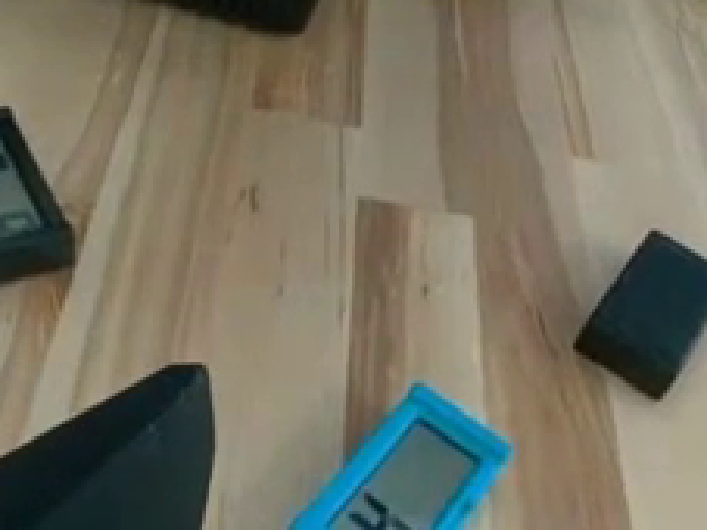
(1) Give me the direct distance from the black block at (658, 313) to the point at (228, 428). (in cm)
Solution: About 15.1 cm.
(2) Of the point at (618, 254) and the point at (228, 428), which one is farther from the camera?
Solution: The point at (618, 254).
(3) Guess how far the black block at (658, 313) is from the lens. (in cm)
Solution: About 34.2 cm.
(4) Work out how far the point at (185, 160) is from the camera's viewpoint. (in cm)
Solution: About 37.2 cm.
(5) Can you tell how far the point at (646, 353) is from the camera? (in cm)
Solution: About 33.1 cm.
